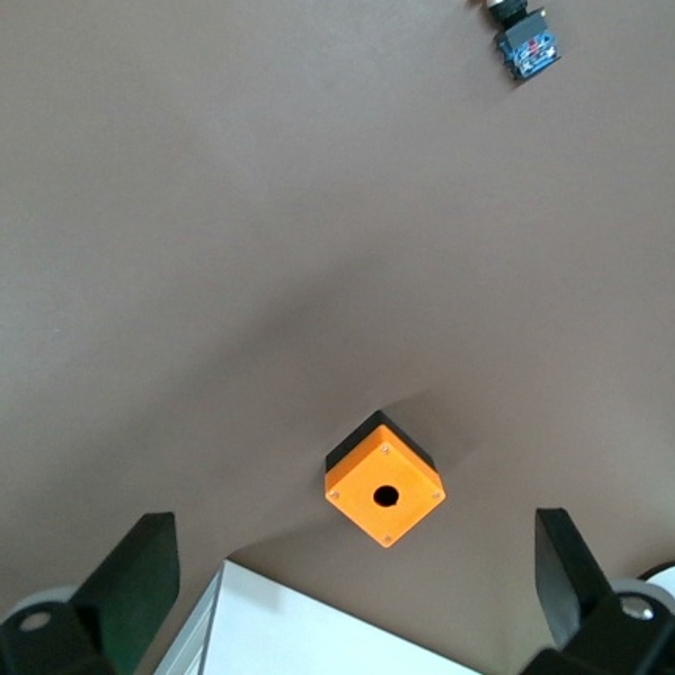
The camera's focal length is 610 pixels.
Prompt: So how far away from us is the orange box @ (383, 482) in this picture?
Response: about 50.8 centimeters

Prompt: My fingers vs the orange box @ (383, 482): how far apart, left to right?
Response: right 0.4 centimeters

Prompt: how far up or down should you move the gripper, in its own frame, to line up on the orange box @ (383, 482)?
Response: down 13.2 centimeters

